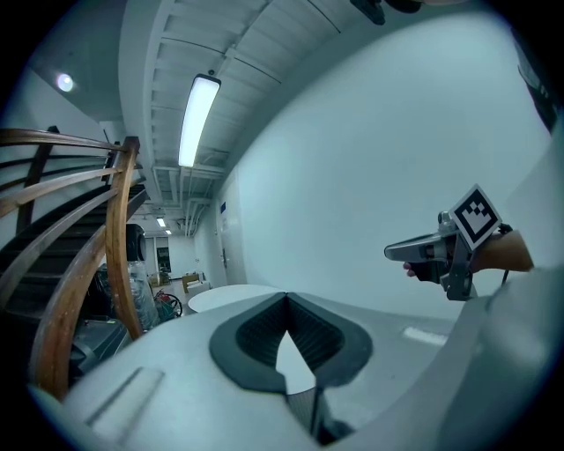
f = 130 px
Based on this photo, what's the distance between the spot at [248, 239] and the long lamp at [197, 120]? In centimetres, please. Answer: Roughly 116.4 cm.
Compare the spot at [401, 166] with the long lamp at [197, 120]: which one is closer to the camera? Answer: The spot at [401, 166].
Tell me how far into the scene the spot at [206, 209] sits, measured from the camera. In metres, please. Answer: I'd estimate 2.793 m.
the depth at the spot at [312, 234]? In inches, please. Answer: It's about 28.4 in away.
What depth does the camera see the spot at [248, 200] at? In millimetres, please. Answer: Depth: 1239 mm.
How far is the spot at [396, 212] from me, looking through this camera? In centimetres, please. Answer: Roughly 42.2 cm from the viewpoint.
